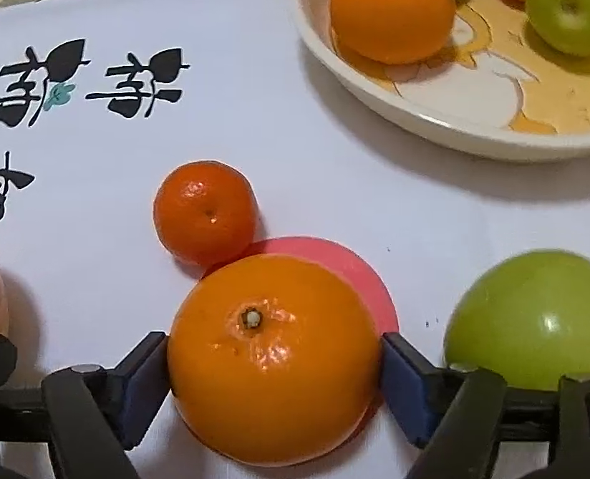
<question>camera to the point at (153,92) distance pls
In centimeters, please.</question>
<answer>Depth: 24.6 centimeters.</answer>
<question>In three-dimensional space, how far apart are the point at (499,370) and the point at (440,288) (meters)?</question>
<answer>Just about 0.056 meters.</answer>
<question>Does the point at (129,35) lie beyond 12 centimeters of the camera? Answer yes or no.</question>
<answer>Yes.</answer>
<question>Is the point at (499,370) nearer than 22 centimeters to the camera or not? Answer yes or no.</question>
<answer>Yes.</answer>
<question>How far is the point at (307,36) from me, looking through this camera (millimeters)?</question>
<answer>Maybe 206 millimeters.</answer>
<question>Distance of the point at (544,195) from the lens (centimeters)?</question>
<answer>Roughly 19.9 centimeters from the viewpoint.</answer>
